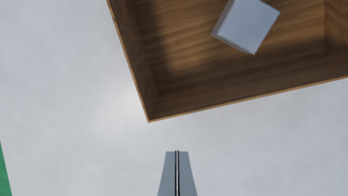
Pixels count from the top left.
Range to the block located at (244, 22)?
A: 175 mm
B: 714 mm
C: 1440 mm
D: 354 mm
A: 175 mm
is the bin located at (220, 70) nearer to camera compared to the spot at (266, 147)
A: Yes
B: No
A: Yes
farther from camera: the spot at (164, 26) than the spot at (257, 114)?
A: No
B: Yes
A: No
